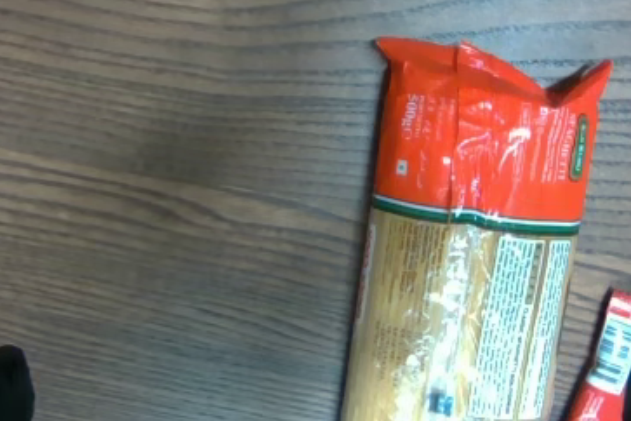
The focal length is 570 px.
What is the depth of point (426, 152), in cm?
21.1
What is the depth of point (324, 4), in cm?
23.7
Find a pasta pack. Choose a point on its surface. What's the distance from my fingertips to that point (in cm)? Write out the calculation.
Where the fingertips would meet: pixel (315, 379), depth ≈ 9.5 cm
Pasta pack: pixel (485, 134), depth ≈ 20.7 cm
Forward = object depth - fingertip depth = 20.7 - 9.5 = 11.2 cm
Right of the fingertips ≈ 6.1 cm
Down from the fingertips ≈ -5.0 cm
Distance = sqrt(forward^2 + right^2 + down^2) = sqrt(11.2^2 + 6.1^2 + (-5.0)^2) = 13.7 cm
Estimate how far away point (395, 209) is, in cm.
21.9
